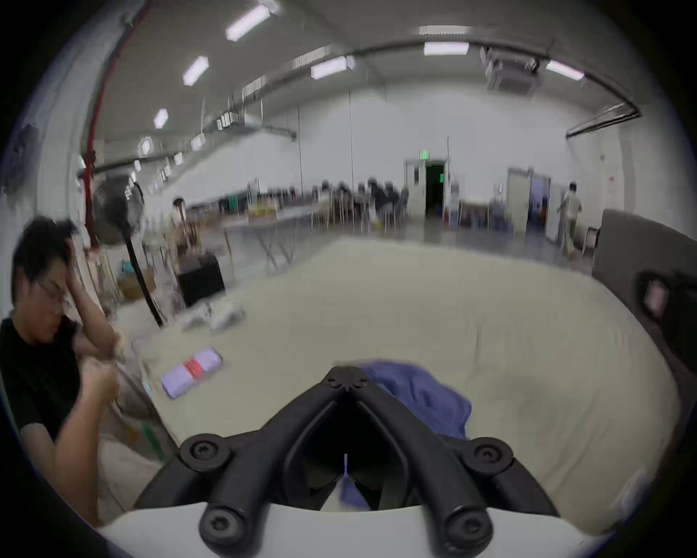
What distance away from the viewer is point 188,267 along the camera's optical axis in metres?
1.301

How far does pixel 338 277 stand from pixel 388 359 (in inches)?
19.26

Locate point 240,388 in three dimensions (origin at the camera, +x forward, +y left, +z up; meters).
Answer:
(0.344, 0.220, -0.220)

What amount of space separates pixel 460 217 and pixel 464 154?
86.27 inches

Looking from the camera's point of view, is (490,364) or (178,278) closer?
(490,364)

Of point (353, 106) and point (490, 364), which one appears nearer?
point (490, 364)

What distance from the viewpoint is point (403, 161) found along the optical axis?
6261 millimetres

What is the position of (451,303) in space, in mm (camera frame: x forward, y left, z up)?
(629, -340, -76)

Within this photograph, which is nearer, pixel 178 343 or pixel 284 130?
pixel 178 343

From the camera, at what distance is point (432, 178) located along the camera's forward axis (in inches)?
244.80

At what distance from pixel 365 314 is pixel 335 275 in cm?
32.5

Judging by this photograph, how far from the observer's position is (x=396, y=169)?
6481 millimetres

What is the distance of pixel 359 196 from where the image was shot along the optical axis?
5130 mm

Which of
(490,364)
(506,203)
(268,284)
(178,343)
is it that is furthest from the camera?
(506,203)

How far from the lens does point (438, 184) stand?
20.379 feet

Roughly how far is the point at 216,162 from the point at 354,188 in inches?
249.52

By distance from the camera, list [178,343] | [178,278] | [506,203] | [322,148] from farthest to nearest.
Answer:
[322,148], [506,203], [178,278], [178,343]

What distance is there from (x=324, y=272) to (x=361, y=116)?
7991mm

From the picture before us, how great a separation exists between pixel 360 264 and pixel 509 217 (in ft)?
22.114

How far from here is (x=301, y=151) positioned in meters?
7.576

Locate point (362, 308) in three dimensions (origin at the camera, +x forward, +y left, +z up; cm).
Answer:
(62.3, -4.2, -8.8)

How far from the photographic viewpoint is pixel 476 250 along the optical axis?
3349 mm

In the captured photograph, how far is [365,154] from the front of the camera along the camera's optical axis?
21.967 feet
